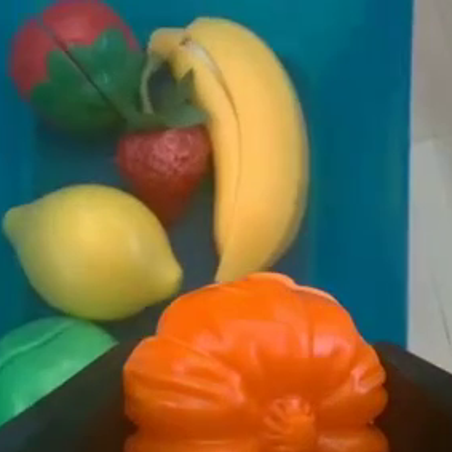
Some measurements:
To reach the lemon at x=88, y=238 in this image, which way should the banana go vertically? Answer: Down.
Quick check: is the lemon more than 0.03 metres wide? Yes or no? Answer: Yes.
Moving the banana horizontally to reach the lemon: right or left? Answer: Left.
